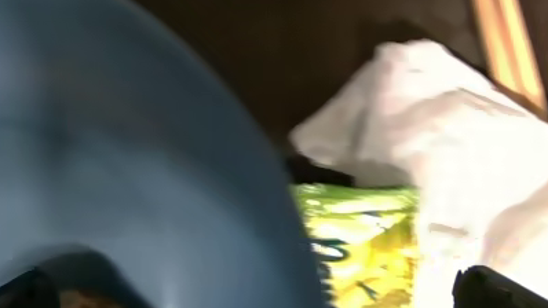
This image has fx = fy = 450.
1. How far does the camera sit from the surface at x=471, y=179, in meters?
0.134
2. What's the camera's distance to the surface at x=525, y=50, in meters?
0.143
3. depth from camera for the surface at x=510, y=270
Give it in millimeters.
133
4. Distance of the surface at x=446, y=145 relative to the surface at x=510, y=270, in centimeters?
4.0
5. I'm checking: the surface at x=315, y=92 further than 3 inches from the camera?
yep
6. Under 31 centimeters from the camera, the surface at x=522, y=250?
yep
